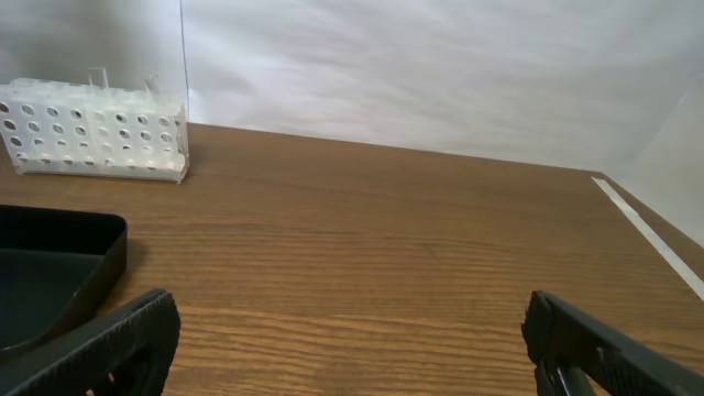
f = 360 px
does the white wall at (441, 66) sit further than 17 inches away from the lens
Yes

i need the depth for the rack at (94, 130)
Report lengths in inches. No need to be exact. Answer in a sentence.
The range from the camera to the rack at (94, 130) is 16 inches.

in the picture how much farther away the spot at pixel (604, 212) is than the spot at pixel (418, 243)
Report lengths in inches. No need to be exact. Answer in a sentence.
Measured from the camera, the spot at pixel (604, 212) sits behind the spot at pixel (418, 243) by 6 inches.

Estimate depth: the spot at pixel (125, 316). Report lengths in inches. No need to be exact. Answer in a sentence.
The camera sees the spot at pixel (125, 316) at a depth of 3 inches.

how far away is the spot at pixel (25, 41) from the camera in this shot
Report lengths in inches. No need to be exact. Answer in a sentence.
In this image, the depth of the spot at pixel (25, 41) is roughly 21 inches.

